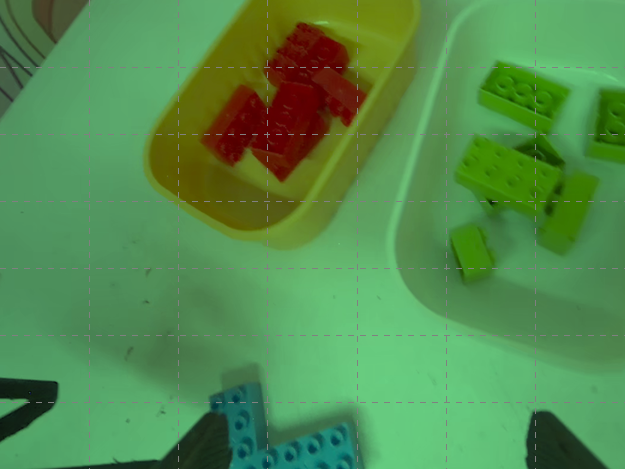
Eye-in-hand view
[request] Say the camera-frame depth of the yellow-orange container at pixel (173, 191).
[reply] About 341 mm
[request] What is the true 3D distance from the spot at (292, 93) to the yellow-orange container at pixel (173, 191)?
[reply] About 121 mm
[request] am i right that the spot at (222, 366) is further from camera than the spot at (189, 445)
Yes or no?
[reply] Yes
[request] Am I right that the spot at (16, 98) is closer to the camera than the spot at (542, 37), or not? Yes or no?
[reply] No
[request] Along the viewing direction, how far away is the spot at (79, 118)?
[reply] About 489 mm
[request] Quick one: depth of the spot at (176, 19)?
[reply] About 496 mm
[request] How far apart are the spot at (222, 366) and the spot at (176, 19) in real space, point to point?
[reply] About 387 mm
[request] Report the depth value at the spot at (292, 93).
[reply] About 332 mm
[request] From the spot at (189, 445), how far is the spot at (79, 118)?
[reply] About 493 mm
